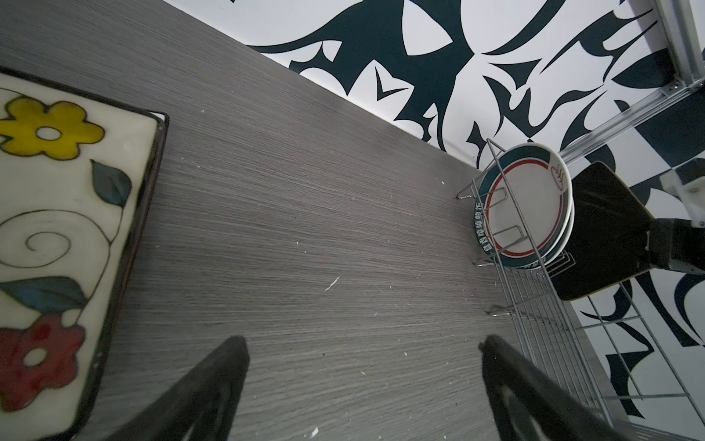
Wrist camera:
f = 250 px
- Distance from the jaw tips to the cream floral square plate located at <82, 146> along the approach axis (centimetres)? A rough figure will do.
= 12
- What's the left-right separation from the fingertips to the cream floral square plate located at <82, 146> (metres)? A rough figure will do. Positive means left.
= 0.20
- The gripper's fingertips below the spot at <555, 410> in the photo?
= no
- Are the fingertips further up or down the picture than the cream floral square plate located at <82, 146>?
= down
